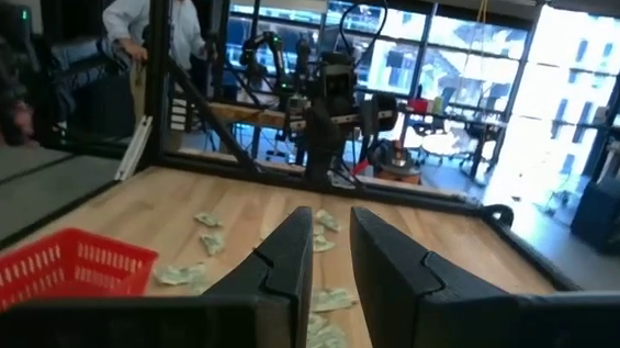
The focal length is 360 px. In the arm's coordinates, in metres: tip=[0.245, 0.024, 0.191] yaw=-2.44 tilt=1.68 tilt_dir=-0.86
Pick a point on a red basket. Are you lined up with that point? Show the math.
Red basket: pixel (77, 265)
Spot straight below the gripper: below the picture
Offset right in the picture ≈ -0.225 m
Offset up in the picture ≈ 0.231 m
Picture right, in the arm's axes = (cos(yaw), sin(yaw)) = (cos(-2.44), sin(-2.44)) = (-0.764, -0.645)
Picture up, in the arm's axes = (-sin(yaw), cos(yaw)) = (0.645, -0.764)
Move = offset right × picture right + offset up × picture up = -0.225 × (-0.764, -0.645) + 0.231 × (0.645, -0.764) = (0.321, -0.031) m
Target = tip + move = (0.245, 0.024) + (0.321, -0.031) = (0.566, -0.007) m
Distance to move = √(0.321² + (-0.031)²) = 0.322 m
Lined up (within 0.02 m)? 0.322 ≥ 0.02, so no
